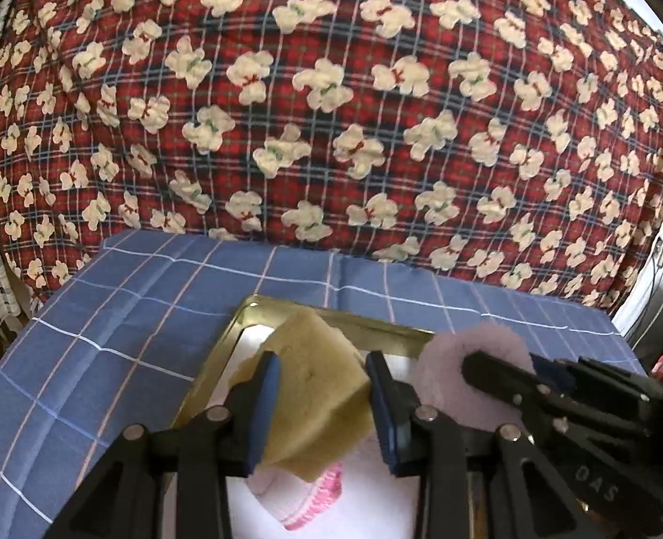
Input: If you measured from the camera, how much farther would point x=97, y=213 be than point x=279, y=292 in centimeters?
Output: 5.9
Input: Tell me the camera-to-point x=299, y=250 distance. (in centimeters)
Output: 44.9
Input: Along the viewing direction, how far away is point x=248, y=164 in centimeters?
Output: 36.7
